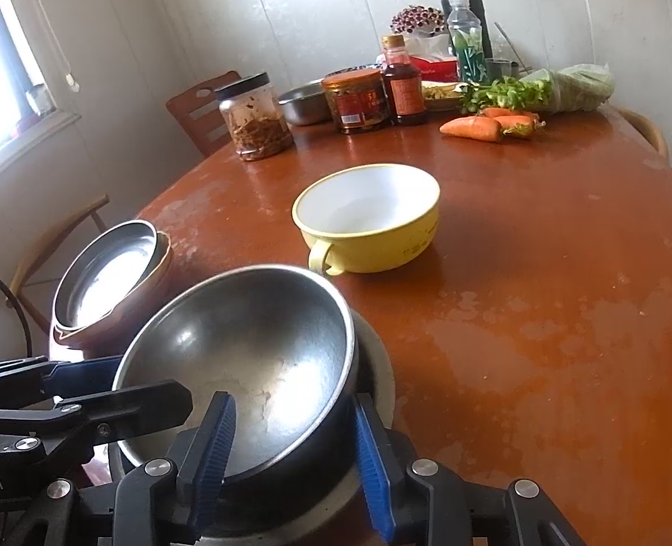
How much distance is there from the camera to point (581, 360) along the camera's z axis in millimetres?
163

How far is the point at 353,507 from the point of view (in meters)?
0.134

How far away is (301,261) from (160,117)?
1.345 metres

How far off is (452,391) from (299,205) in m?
0.175

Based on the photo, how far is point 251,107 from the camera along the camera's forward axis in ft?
1.609

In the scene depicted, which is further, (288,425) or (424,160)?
(424,160)

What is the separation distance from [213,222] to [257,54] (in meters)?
1.198

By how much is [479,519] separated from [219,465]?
0.073 metres

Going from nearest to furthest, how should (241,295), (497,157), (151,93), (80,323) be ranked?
1. (241,295)
2. (80,323)
3. (497,157)
4. (151,93)

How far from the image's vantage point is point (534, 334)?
0.186 meters

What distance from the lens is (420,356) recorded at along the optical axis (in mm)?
194

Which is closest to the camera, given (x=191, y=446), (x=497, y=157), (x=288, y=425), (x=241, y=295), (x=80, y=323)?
(x=191, y=446)

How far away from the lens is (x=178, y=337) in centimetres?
17.4

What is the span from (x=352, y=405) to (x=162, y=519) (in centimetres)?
7.4

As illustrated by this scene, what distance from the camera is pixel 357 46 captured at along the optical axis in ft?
3.581

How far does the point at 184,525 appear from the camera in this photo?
5.5cm

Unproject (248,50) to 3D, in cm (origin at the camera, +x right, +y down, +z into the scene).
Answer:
(-33.2, -95.3, 120.6)

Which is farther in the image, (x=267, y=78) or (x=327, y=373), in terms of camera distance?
(x=267, y=78)

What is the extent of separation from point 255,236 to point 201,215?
130 millimetres

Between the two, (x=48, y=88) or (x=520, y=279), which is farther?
(x=48, y=88)

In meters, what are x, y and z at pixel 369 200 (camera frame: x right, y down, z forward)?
(0.030, -0.064, 0.298)

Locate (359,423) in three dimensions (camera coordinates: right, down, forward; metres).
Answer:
(0.008, 0.047, 0.101)

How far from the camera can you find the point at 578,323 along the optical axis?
0.600 feet
